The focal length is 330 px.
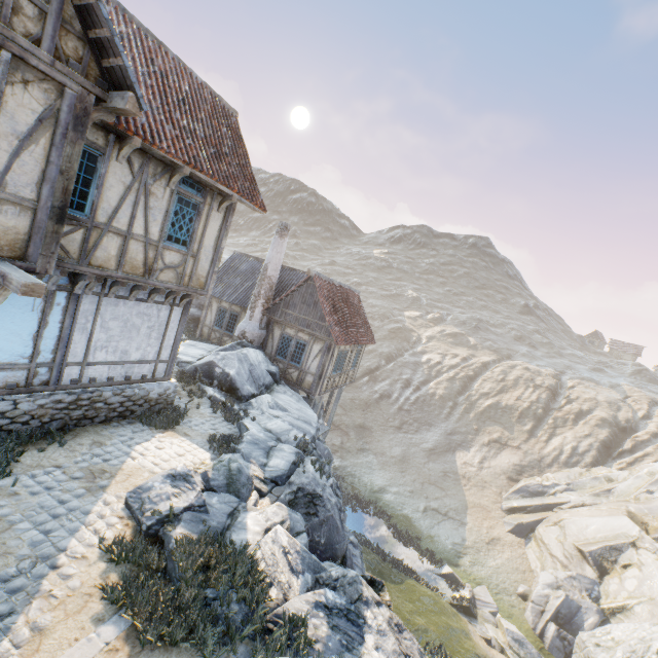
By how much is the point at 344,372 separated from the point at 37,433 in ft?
48.6

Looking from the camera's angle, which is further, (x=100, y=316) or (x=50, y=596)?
(x=100, y=316)

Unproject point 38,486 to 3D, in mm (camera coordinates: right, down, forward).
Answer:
(-5500, 2989, 6230)

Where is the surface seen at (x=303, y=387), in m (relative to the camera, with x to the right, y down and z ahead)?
(-1.32, 3.04, 17.20)

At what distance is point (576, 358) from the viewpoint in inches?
2616

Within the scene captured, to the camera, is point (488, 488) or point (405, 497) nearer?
point (405, 497)

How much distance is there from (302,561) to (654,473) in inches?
1357

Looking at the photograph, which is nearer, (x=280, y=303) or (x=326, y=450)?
(x=280, y=303)

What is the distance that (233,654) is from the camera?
4.55 metres

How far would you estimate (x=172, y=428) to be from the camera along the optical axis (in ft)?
31.6

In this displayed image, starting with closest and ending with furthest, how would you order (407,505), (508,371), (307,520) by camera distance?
(307,520)
(407,505)
(508,371)

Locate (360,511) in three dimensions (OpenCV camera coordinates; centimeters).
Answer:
(239, 1394, 2512)

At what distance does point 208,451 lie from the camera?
359 inches

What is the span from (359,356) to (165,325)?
552 inches

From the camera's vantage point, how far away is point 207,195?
349 inches

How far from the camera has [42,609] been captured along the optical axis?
4.37m

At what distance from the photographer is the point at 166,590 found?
4.95 metres

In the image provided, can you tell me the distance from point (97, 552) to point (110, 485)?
169 centimetres

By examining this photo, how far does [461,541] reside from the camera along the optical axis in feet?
79.7

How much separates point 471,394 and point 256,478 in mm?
40814

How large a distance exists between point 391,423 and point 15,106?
123ft

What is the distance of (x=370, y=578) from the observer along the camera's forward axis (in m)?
6.29

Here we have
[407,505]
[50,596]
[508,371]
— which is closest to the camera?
[50,596]
